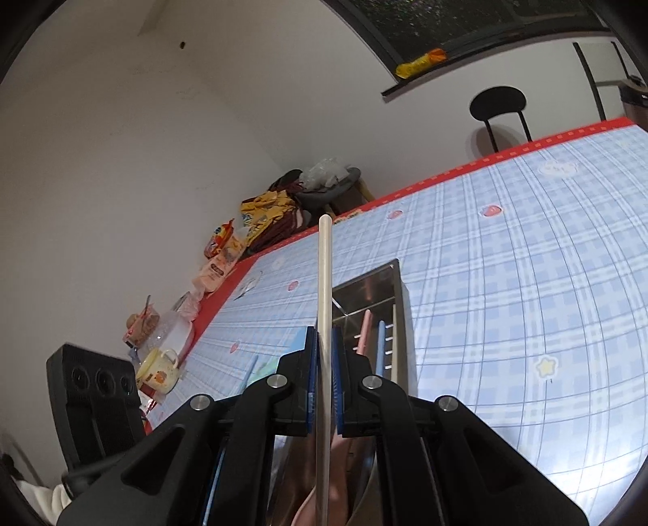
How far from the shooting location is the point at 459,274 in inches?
8.99

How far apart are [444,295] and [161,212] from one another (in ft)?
3.55

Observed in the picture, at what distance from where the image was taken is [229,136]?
1204 mm

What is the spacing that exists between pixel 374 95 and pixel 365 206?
77.6cm

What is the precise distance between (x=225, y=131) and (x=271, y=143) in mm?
285

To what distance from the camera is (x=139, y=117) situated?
814 mm

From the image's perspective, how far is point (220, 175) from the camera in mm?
1131

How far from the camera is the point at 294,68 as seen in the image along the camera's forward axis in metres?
0.95

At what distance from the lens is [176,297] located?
880mm

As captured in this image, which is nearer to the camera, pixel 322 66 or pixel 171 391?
pixel 171 391

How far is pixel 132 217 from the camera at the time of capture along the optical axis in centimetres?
78.8

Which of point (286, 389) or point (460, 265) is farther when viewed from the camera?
point (460, 265)

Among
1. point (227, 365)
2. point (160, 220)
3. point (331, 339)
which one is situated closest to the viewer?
point (331, 339)

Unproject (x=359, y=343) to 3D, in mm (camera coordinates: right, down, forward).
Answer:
(38, 76, 245)

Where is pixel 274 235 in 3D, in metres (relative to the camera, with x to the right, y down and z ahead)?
(-0.187, -0.131, 0.963)

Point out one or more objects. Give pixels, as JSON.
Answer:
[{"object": "pale chopstick", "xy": [325, 259]}]

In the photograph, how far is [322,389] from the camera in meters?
0.11

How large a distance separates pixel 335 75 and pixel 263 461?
51.12 inches
